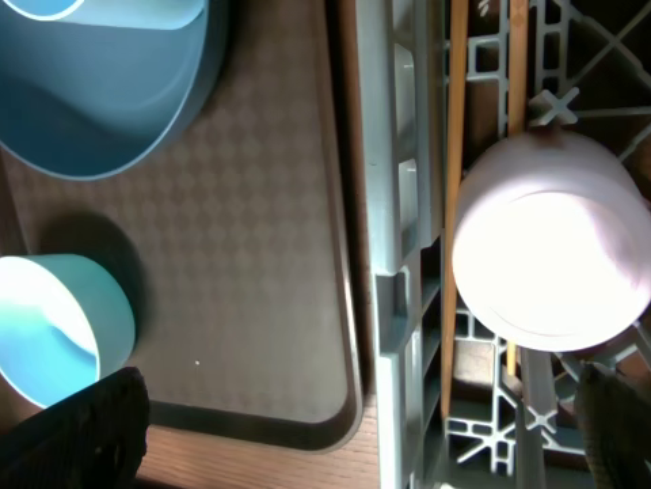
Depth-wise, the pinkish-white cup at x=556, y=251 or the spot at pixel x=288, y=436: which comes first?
Looking at the pinkish-white cup at x=556, y=251 and the spot at pixel x=288, y=436, what sits nearer the lens is the pinkish-white cup at x=556, y=251.
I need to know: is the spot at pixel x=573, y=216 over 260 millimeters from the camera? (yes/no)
No
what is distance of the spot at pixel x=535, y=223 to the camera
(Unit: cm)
The z-distance from the camera to the spot at pixel x=535, y=223 is 12.0 centimeters.
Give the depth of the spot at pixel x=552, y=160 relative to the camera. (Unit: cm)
The camera is separated from the spot at pixel x=552, y=160 by 12.7 centimeters.
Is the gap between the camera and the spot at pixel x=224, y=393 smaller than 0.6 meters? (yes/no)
Yes
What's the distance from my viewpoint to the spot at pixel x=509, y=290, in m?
Along the camera's viewing axis, the spot at pixel x=509, y=290 is 0.128 meters out.
